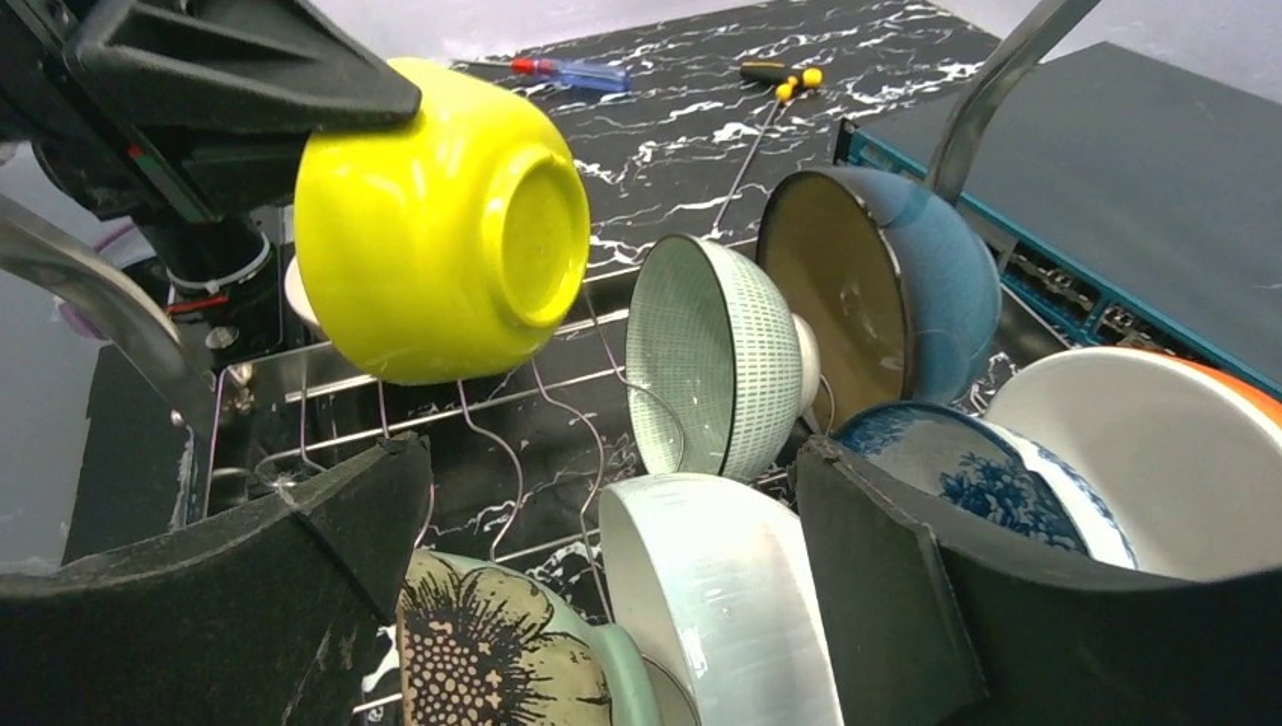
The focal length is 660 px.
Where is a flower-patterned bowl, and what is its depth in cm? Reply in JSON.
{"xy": [486, 649], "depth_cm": 15.5}
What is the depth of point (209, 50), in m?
0.186
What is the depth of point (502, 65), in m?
0.677
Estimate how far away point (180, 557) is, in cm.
7.7
